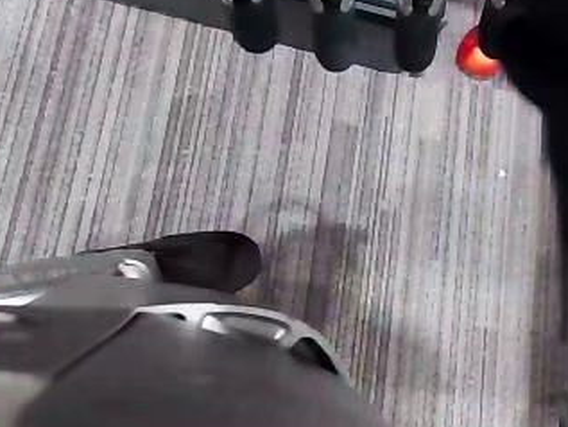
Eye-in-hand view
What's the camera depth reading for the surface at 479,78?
62.3 cm.
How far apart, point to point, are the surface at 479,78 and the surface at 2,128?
50.1 cm.
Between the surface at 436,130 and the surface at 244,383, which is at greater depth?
The surface at 436,130.
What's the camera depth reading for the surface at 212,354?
16.4 cm.
